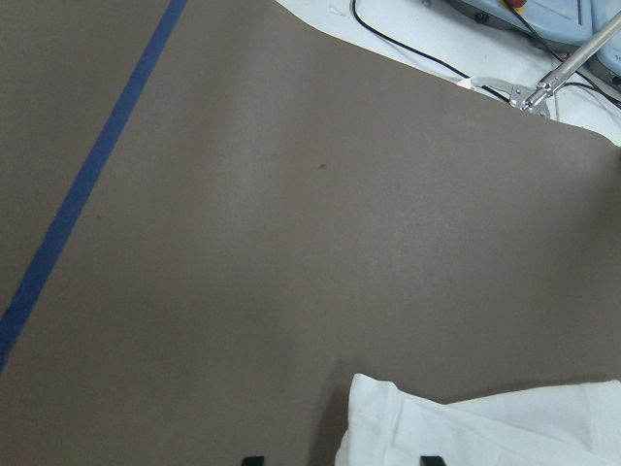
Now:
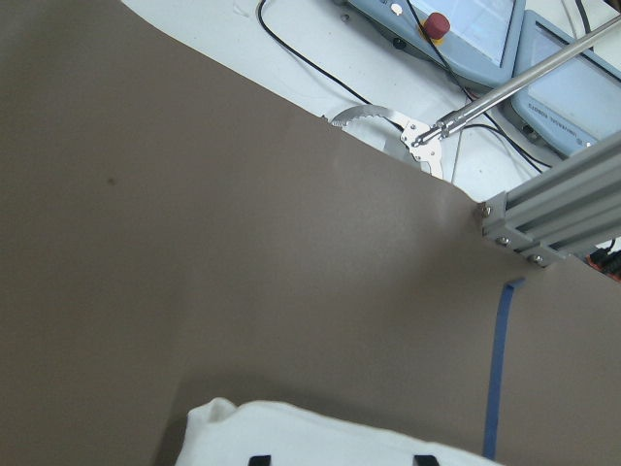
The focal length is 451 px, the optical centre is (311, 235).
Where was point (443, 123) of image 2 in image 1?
[546, 84]
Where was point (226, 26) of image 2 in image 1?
[329, 27]
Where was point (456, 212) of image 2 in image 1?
[605, 157]
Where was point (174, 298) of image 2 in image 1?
[400, 260]
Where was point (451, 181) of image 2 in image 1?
hidden
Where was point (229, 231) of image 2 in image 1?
[425, 197]
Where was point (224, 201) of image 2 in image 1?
[413, 172]
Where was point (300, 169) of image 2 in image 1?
[464, 136]
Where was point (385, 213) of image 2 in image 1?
[545, 166]
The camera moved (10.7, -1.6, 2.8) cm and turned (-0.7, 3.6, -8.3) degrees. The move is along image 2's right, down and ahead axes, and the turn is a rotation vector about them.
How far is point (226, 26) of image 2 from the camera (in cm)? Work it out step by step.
Match in image 1: (329, 27)
Lens distortion: small
Corrected for the turn = (329, 27) rotated by (0.7, -3.6, 8.3) degrees = (331, 24)
Disparity in x = 331 − 226 = 105 px
Pixels from centre = 331 − 311 = 20 px
Depth = (focal length × move right − pixels from centre × move ahead) ÷ disparity = (451 × 10.7 − 20 × 2.8) ÷ 105 = (4825.7 − 56) ÷ 105 = 4769.7 ÷ 105 = 45.4 cm
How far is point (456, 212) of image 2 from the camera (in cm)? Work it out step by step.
Match in image 1: (605, 157)
Lens distortion: small
Corrected for the turn = (605, 157) rotated by (0.7, -3.6, 8.3) degrees = (575, 194)
Disparity in x = 575 − 456 = 119 px
Pixels from centre = 575 − 311 = 264 px
Depth = (focal length × move right − pixels from centre × move ahead) ÷ disparity = (451 × 10.7 − 264 × 2.8) ÷ 119 = (4825.7 − 739.2) ÷ 119 = 4086.5 ÷ 119 = 34.3 cm
